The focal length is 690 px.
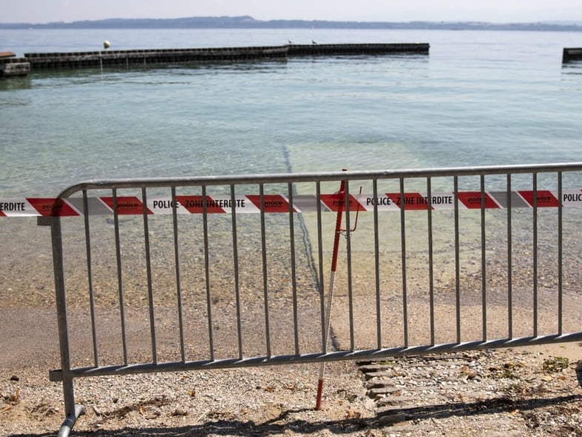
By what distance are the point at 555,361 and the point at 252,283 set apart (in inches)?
139

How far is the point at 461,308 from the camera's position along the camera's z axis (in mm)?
6472

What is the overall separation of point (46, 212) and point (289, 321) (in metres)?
2.50

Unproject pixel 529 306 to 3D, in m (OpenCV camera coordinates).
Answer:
(2.28, 0.84, 6.56)

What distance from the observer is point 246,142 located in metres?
20.7

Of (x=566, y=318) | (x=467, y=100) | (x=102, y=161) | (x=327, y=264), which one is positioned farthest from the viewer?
(x=467, y=100)

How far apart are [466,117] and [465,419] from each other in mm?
24642

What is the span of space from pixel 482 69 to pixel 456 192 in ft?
193

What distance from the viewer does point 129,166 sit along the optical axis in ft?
54.0

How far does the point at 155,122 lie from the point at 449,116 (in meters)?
11.6

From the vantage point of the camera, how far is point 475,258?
27.8ft

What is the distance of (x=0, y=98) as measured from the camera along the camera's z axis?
112 ft

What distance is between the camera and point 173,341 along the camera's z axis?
5.87 meters

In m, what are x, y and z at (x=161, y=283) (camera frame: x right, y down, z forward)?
(-1.44, 0.72, 7.67)

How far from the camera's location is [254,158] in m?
17.9

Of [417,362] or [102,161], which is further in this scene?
[102,161]

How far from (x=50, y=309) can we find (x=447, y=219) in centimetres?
618

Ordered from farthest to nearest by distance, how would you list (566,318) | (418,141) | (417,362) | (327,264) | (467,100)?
(467,100), (418,141), (327,264), (566,318), (417,362)

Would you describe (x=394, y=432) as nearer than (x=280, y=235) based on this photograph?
Yes

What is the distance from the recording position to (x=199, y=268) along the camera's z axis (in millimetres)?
8228

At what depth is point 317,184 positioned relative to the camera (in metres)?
4.32

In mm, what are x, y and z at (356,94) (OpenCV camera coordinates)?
(3498, -6655, 37070)
